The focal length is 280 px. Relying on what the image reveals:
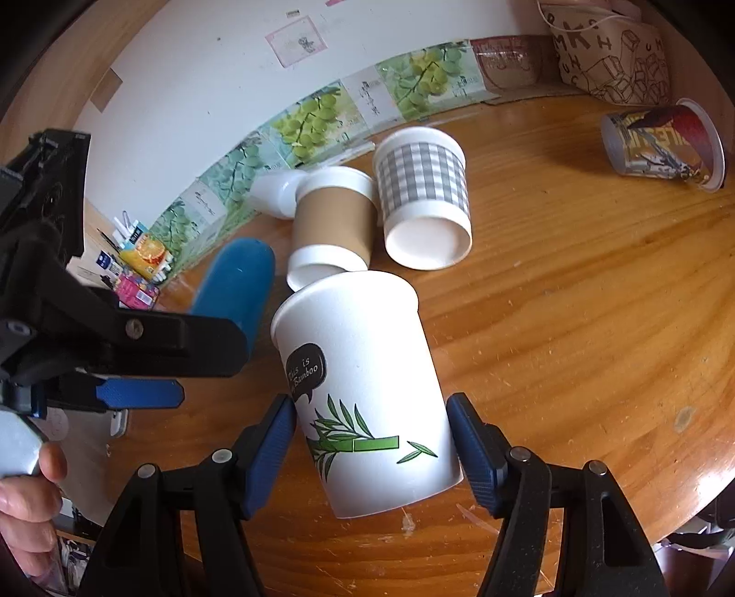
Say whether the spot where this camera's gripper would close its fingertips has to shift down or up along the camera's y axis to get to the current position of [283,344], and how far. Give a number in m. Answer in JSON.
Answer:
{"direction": "up", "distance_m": 0.028}

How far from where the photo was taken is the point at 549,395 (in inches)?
4.54

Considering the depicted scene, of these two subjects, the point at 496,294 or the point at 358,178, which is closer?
the point at 496,294

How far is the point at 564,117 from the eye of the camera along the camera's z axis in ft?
0.709

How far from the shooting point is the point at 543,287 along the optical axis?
143mm

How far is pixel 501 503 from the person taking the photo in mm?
60

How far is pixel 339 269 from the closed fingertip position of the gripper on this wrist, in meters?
0.083

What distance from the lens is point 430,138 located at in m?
0.158

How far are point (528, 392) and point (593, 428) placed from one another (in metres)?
0.040

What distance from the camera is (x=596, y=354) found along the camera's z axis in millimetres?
111

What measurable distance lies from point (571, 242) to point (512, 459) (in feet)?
0.494

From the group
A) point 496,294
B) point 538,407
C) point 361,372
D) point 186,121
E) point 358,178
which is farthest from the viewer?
point 186,121

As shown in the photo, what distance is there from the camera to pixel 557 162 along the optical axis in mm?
185

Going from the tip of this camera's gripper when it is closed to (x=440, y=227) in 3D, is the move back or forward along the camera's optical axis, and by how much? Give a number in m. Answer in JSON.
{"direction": "forward", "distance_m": 0.019}

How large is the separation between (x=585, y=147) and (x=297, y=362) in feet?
1.039

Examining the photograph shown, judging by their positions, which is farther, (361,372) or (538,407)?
(538,407)

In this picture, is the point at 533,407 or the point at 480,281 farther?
the point at 480,281

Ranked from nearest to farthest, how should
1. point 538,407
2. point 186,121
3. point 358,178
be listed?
point 538,407 → point 358,178 → point 186,121

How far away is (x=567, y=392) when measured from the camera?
0.111m

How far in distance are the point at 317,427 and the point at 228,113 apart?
0.492 meters

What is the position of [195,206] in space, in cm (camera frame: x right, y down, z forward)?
(-35.4, -23.6, 45.3)

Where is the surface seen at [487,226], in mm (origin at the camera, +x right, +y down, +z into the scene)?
(83, -70, 183)

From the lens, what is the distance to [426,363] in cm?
10.1

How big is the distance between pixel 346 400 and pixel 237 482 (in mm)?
44

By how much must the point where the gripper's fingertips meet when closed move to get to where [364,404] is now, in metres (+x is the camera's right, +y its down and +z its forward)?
(-0.004, -0.011, -0.041)

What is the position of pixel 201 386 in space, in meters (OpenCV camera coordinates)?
(-0.166, 0.062, 0.236)

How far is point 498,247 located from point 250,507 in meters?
0.190
